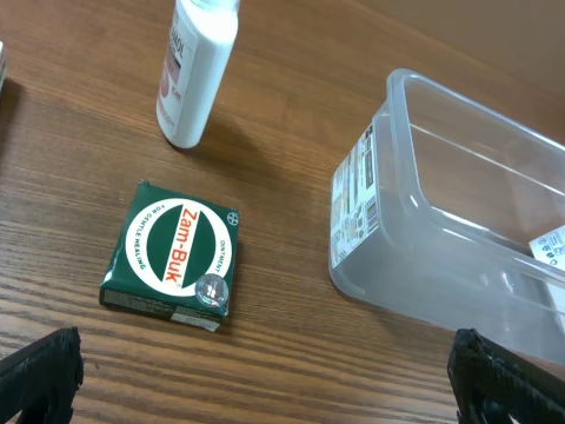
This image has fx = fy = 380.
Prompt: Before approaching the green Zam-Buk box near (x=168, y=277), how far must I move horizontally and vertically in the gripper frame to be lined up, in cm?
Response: left: 4.8, then down: 3.9

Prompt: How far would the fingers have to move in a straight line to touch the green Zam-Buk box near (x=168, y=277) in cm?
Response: 10.5

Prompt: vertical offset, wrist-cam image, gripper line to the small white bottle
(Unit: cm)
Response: up: 5.5

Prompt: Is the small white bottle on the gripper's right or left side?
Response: left

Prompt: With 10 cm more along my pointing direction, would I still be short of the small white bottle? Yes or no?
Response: yes

